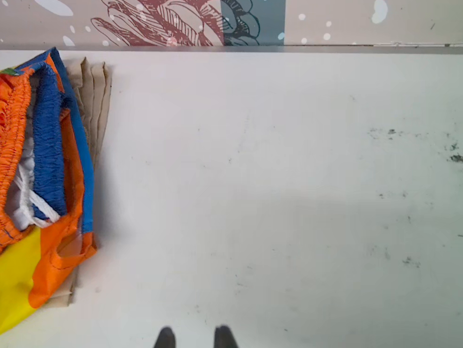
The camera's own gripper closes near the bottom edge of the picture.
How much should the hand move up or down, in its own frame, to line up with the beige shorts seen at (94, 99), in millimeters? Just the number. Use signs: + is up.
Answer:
-35
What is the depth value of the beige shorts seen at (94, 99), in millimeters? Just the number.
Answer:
428
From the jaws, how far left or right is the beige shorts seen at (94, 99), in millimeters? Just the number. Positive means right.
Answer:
-131
